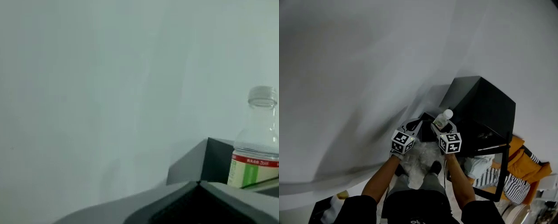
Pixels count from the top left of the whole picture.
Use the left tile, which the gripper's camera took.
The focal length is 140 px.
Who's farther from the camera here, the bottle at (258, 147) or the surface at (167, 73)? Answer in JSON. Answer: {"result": "surface at (167, 73)"}
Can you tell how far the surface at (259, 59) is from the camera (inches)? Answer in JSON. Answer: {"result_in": 22}
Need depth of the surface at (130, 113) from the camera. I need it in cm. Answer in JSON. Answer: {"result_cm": 56}
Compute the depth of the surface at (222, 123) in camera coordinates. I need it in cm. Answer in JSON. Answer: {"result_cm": 58}
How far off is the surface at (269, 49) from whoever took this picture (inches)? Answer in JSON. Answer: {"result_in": 21}
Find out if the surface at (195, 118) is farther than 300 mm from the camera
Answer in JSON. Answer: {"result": true}
